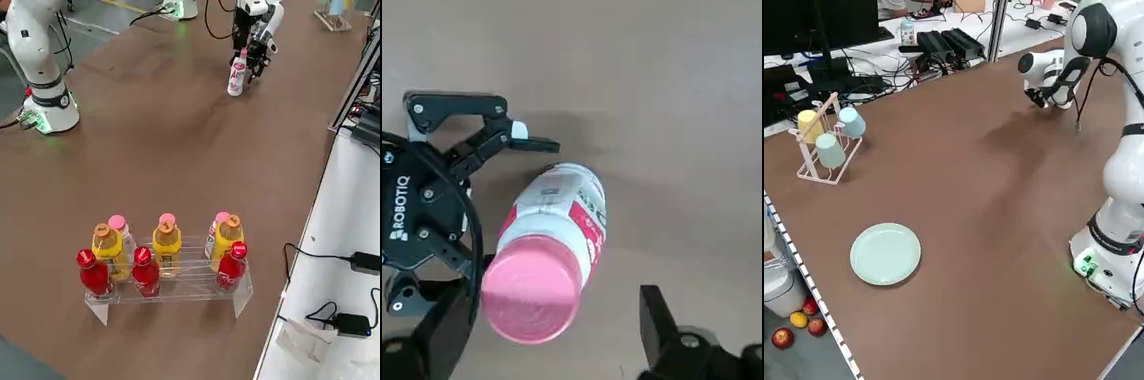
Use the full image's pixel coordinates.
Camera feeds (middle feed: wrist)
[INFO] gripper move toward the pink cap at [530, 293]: 0.9 centimetres to the left, 0.5 centimetres up and 0.9 centimetres back
